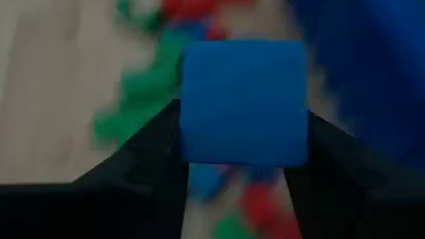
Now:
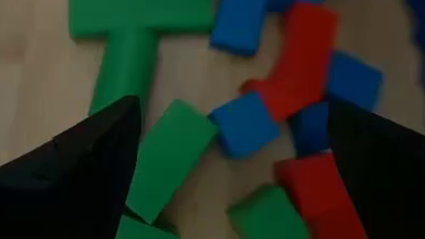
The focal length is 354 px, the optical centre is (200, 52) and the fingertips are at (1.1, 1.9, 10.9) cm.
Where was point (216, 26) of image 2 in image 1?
[180, 115]
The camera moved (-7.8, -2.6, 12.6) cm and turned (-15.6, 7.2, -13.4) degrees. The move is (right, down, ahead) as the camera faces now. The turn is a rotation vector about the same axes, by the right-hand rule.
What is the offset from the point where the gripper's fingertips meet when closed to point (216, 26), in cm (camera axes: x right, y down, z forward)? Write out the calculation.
In image 1: (180, 115)
Lens distortion: small
Corrected for the turn = (180, 115) rotated by (15.6, -7.2, 13.4) degrees = (132, 7)
Shift in x = 132 - 216 = -84 px
Pixels from centre = 132 - 200 = -68 px
Depth = (focal length * move right - pixels from centre * move ahead) / shift = (354 * (-7.8) - (-68) * 12.6) / (-84) = (-2761.2 - (-856.8)) / (-84) = -1904.4 / (-84) = 22.7 cm
Right of the camera = (x - centre x) * depth / focal length = (216 - 200) * 22.7 / 354 = 1.0 cm
Down from the camera = (y - centre y) * depth / focal length = (26 - 52) * 22.7 / 354 = -1.7 cm
From the fingertips = (right, down, depth) - fingertips = (1.0, -1.7, 22.7) - (1.1, 1.9, 10.9) = (-0.1, -3.6, 11.8) cm
Between the fingers? no
